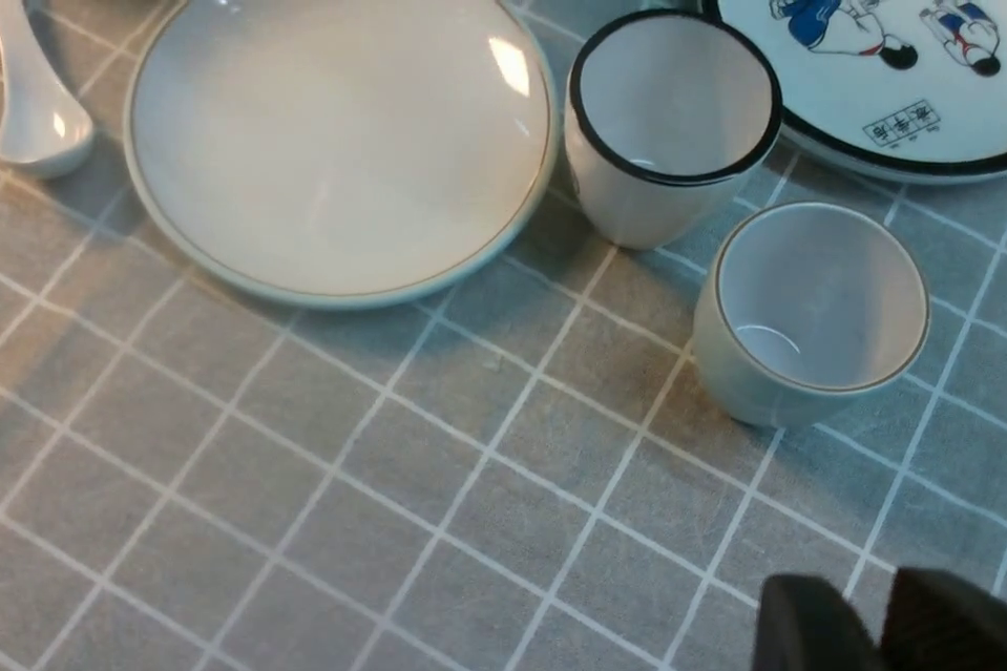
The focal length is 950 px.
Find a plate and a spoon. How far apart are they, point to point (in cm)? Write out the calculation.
Plate: pixel (343, 140), depth: about 41.0 cm
Spoon: pixel (45, 138), depth: about 40.6 cm
Difference across the image: about 12.5 cm
Depth difference = 41.0 - 40.6 = 0.4 cm
Straight-line distance = sqrt(difference across the image^2 + depth difference^2) = sqrt(12.5^2 + 0.4^2) = 12.5 cm
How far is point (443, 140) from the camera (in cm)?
41.3
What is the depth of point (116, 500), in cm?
36.3
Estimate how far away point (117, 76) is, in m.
0.420
